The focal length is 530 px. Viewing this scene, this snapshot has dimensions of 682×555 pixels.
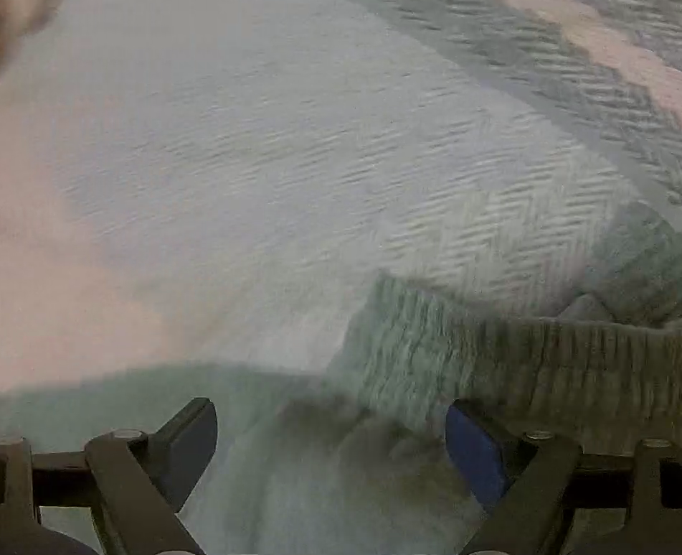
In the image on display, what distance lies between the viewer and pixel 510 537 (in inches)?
2.46

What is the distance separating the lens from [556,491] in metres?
0.073

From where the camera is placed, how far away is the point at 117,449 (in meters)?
0.086

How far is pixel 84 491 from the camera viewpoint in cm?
8.0

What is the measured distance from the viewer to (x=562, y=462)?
82 millimetres

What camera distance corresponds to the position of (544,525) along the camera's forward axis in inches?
2.55

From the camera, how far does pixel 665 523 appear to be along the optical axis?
59 mm

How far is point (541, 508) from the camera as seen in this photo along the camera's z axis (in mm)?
69
